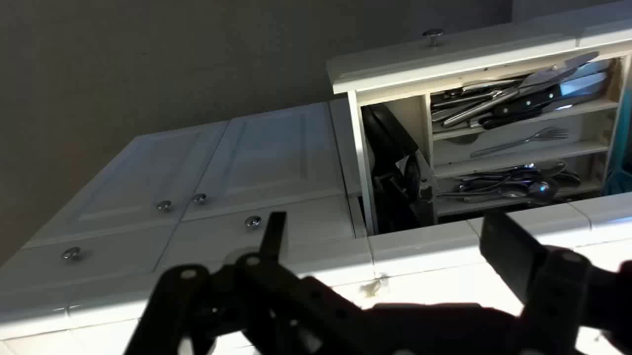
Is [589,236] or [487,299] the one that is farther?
[487,299]

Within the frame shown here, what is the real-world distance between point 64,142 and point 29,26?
1.253ft

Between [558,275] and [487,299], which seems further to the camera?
[487,299]

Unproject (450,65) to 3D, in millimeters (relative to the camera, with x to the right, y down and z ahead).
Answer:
(172, -150, 473)

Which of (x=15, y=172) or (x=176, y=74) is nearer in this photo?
(x=176, y=74)

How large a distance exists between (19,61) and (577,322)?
1542 mm

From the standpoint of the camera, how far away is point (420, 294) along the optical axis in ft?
1.83

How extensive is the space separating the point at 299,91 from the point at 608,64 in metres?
0.84

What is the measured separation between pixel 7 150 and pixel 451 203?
1505mm

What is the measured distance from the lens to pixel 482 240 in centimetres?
16.2

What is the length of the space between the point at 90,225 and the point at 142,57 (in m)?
0.63

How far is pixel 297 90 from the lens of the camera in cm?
121.2

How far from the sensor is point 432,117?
56.8cm

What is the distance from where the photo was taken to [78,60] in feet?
3.81

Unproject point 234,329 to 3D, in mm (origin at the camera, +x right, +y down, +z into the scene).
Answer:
(-27, 48, 116)

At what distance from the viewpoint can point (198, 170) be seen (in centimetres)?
92.3

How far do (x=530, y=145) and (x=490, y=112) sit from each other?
12.5 cm

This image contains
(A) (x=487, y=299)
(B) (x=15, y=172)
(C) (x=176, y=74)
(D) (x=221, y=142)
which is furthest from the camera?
(B) (x=15, y=172)

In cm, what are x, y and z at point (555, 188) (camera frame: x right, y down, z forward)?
(40.1, 1.4, 61.5)

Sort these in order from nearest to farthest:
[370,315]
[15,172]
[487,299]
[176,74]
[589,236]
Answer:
[370,315] < [589,236] < [487,299] < [176,74] < [15,172]

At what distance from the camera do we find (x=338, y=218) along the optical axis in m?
0.64

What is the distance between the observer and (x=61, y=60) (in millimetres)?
1162

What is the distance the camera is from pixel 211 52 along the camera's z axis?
3.775 ft
